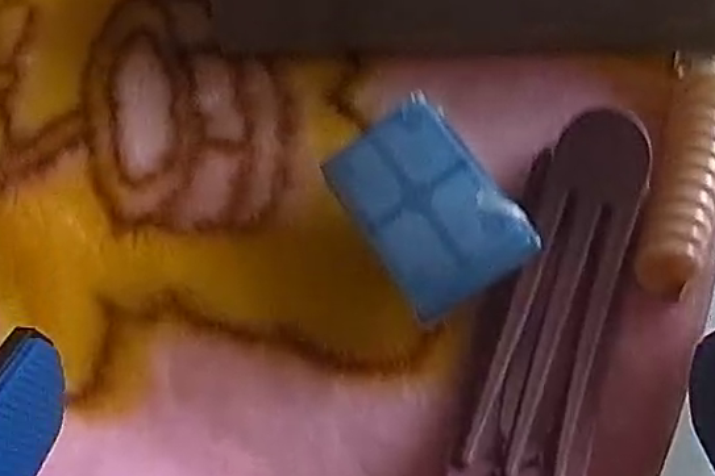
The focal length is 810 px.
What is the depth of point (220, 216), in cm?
19.5
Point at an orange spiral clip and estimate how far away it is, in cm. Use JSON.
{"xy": [697, 180], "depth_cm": 19.5}
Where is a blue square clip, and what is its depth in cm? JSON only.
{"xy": [425, 205], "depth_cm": 17.6}
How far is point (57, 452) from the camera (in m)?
0.146
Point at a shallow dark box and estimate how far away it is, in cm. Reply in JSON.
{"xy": [582, 9], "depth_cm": 22.3}
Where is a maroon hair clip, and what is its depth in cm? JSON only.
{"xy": [557, 312], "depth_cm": 18.3}
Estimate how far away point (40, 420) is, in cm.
10.3
